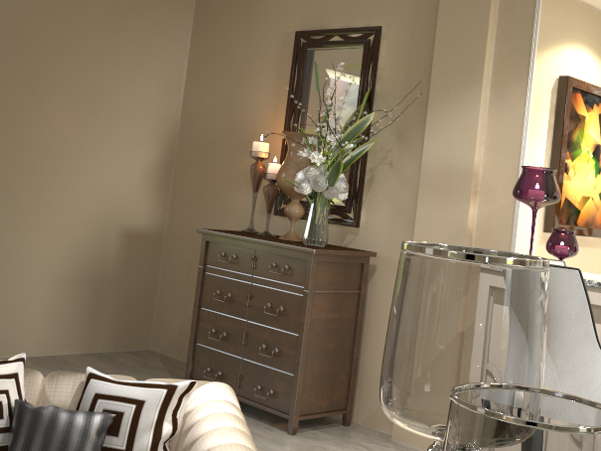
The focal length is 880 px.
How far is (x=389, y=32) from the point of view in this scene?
13.9 ft

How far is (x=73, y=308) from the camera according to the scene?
5.02 m

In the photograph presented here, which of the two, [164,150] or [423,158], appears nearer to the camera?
[423,158]

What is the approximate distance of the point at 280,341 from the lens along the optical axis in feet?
13.2

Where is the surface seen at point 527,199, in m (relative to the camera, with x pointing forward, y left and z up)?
(3.35, -0.87, 0.10)

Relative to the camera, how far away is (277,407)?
4.01 m

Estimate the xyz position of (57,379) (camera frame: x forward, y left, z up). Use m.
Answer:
(2.17, 0.58, -0.36)

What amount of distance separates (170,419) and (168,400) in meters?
0.04

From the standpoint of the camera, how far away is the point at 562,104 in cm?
379

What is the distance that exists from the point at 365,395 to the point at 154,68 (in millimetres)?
2307

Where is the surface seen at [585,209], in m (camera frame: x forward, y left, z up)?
(4.01, -1.31, 0.07)

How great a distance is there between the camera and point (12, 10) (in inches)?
179

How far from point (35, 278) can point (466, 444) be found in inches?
159

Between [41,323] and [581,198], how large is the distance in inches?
115

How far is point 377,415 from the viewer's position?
4.17 m

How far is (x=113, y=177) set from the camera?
5099 mm

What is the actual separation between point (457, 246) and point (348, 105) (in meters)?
2.93

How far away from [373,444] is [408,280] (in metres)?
2.70

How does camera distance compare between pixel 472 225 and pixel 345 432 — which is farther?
pixel 345 432

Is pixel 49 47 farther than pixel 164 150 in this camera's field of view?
No

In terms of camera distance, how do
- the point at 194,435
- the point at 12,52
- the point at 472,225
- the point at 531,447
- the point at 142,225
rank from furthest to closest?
the point at 142,225, the point at 12,52, the point at 472,225, the point at 194,435, the point at 531,447

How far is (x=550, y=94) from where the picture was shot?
3.79 metres

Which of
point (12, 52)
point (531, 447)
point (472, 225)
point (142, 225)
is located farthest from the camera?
point (142, 225)
